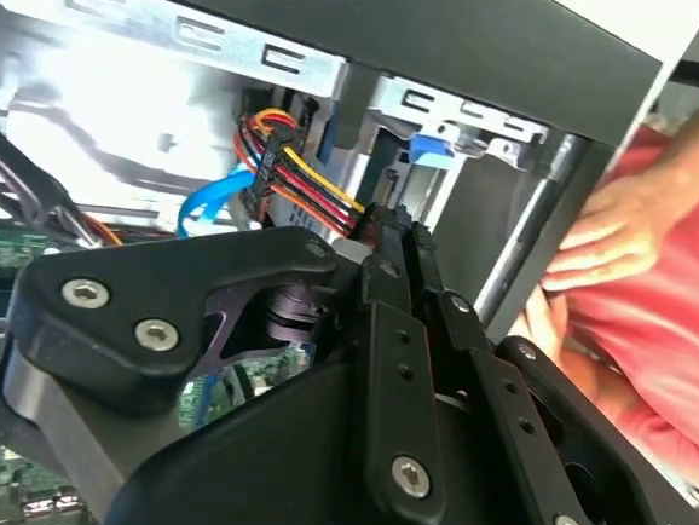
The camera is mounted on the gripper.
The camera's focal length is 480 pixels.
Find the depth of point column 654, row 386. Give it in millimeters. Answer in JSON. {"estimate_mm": 648}
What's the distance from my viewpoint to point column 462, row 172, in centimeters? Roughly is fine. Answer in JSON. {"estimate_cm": 27}
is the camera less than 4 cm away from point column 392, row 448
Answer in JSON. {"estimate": false}
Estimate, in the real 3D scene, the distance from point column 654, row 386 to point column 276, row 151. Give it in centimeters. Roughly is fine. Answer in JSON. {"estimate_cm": 69}
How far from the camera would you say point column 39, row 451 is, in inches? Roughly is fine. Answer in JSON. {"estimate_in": 3}
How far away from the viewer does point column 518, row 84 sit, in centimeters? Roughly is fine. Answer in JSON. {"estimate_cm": 16}
